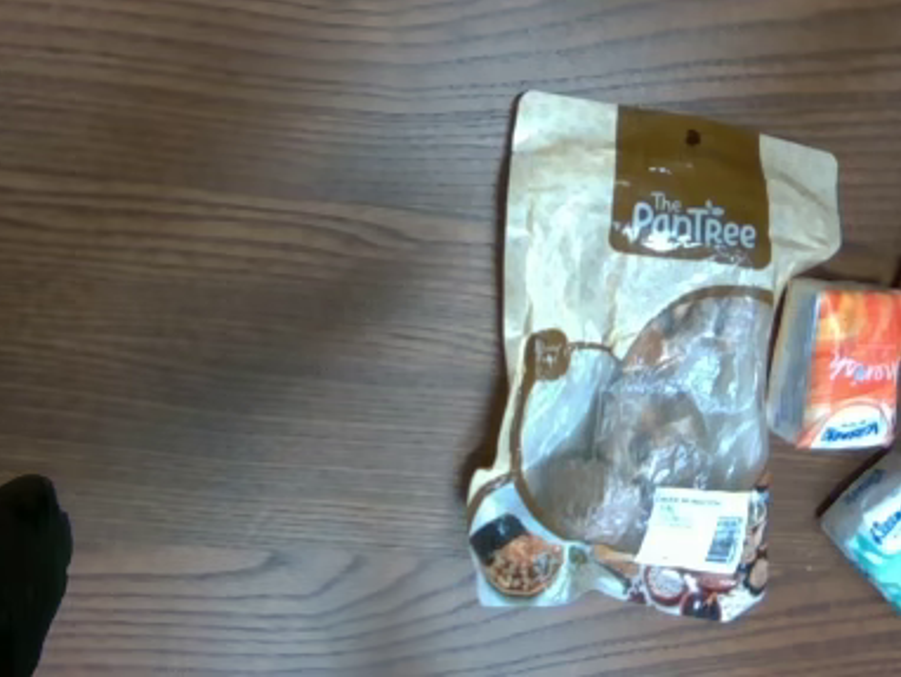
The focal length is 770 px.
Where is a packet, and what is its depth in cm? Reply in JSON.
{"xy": [671, 208], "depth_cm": 32.0}
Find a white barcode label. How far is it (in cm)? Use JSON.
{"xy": [696, 524], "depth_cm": 33.6}
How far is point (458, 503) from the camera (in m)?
0.356
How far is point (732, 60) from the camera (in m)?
0.342
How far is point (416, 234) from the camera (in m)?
0.336
